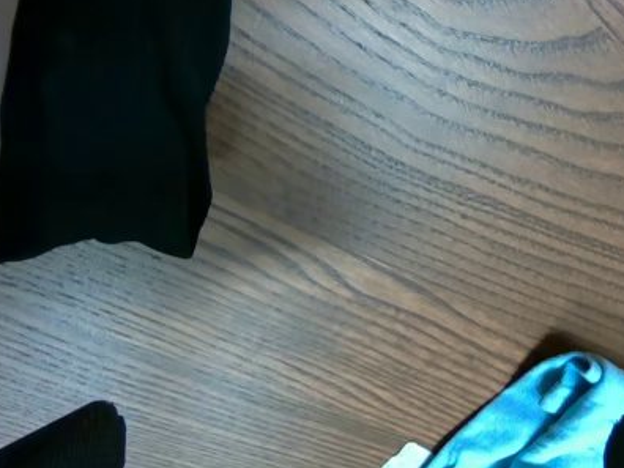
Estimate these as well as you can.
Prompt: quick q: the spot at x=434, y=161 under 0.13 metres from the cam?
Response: No.

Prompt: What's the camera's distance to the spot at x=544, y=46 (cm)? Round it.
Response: Close to 18 centimetres.

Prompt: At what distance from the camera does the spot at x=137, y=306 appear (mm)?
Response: Estimated at 200 millimetres.

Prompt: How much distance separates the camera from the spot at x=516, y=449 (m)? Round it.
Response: Around 0.24 metres.

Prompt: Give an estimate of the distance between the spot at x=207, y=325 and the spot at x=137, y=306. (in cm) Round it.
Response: Approximately 3 centimetres.

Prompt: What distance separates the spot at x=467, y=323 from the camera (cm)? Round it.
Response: Estimated at 22 centimetres.

